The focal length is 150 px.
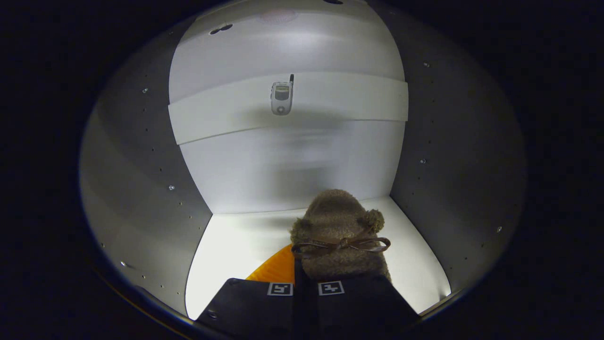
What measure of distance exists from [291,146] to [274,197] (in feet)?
0.309

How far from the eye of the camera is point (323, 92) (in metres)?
0.151

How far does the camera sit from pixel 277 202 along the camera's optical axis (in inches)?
9.21

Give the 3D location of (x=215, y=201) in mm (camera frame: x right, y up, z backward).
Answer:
(-149, -48, -223)

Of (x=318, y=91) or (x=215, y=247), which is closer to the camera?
(x=318, y=91)

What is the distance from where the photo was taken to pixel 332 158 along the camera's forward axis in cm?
20.0

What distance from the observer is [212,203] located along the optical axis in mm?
226

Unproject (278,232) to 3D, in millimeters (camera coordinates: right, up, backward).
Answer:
(-39, -90, -202)

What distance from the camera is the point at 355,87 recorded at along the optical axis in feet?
0.484

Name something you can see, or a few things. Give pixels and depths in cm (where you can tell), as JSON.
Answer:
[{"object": "back panel", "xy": [292, 165], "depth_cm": 19.9}, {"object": "thin brown bow", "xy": [341, 245]}, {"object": "cabinet floor", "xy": [230, 245], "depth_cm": 17.9}, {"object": "small flip phone", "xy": [281, 96], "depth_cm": 14.9}, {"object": "shelf", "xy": [339, 101], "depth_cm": 15.8}]

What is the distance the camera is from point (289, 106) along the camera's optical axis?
15.7 cm

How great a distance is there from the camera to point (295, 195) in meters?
0.229

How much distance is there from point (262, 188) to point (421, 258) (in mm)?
248

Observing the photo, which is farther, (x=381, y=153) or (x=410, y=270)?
(x=381, y=153)

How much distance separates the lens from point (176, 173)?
6.29 inches

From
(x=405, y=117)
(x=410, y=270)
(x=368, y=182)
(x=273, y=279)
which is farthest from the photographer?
(x=368, y=182)

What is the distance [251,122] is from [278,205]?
14.8 cm

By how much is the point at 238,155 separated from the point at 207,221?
152mm
